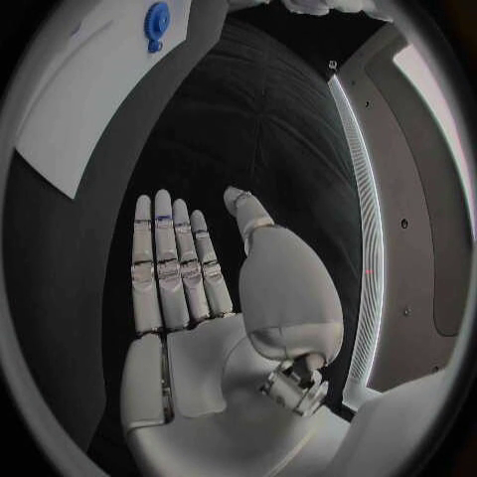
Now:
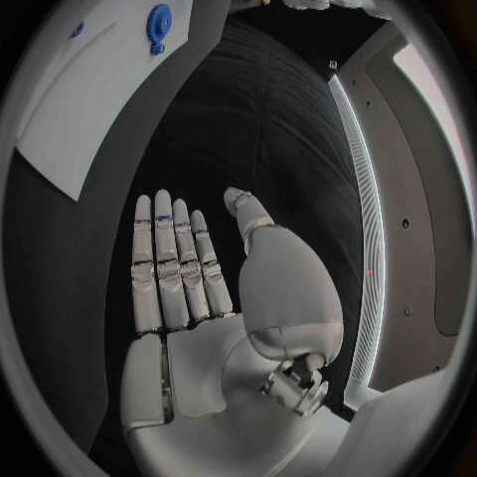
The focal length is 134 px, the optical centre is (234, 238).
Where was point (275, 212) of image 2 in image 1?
[275, 212]
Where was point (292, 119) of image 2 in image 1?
[292, 119]
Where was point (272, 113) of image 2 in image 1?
[272, 113]
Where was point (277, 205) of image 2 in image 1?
[277, 205]
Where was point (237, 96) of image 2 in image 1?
[236, 96]
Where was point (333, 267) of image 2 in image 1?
[333, 268]
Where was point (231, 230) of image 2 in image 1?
[230, 230]
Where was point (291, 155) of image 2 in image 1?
[291, 155]
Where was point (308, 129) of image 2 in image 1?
[308, 129]
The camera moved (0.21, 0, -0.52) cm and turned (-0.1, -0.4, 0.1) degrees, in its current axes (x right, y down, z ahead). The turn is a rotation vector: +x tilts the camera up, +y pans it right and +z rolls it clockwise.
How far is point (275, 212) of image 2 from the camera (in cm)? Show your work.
In image 1: (275, 212)
Lens distortion: small
Without the rotation = (275, 212) rotated by (0.1, 0.4, -0.1) degrees = (276, 212)
Disparity in x = 276 - 275 = 1 px, too small to triangulate
Depth ≈ 68.6 cm
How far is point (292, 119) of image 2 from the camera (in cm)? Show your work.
In image 1: (292, 119)
Lens distortion: too large to triangulate
Depth ≈ 88.2 cm
